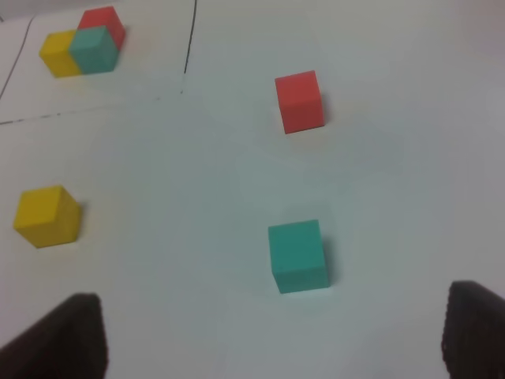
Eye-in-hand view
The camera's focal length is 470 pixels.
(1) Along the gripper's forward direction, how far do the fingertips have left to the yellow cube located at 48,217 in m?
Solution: 0.27 m
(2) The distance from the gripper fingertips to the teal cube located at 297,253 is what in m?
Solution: 0.23 m
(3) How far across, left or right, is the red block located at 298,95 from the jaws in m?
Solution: 0.04 m right
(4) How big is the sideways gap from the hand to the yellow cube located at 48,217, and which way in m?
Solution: 0.18 m left
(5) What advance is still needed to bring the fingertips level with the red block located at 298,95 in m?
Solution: 0.35 m
